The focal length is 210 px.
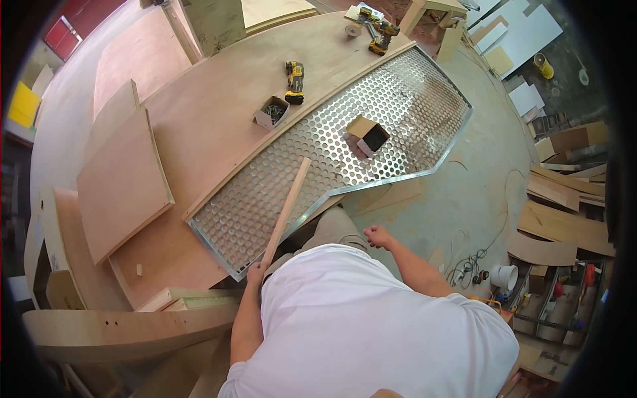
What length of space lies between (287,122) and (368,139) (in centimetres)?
37.0

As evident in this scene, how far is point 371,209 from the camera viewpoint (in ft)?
4.817

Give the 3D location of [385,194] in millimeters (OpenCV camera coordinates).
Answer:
(574, -13, 1465)

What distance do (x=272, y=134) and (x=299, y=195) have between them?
28.3 cm

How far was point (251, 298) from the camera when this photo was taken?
0.533 meters

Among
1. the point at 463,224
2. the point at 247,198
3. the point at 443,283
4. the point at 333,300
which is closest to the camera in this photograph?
the point at 333,300

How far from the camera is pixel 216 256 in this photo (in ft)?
2.526

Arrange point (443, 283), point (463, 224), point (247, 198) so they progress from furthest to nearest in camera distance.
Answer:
point (463, 224)
point (247, 198)
point (443, 283)

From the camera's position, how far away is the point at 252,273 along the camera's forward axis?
667 millimetres

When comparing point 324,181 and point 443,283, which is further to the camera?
point 324,181

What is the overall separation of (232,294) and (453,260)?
6.176 ft

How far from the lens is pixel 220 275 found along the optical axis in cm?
77.4

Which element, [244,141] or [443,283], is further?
[244,141]

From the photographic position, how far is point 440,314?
17.6 centimetres

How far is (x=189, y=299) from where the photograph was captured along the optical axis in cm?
57.0

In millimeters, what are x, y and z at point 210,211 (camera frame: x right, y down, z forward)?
(-427, 63, 804)

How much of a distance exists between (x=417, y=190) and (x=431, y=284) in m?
1.348

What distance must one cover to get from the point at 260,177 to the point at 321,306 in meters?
0.658

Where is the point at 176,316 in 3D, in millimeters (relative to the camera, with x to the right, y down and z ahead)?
(-386, 348, 419)

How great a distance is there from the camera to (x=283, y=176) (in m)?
0.852

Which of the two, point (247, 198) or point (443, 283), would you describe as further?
point (247, 198)

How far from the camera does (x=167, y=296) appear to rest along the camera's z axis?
50.8 cm

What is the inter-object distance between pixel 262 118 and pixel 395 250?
27.61 inches
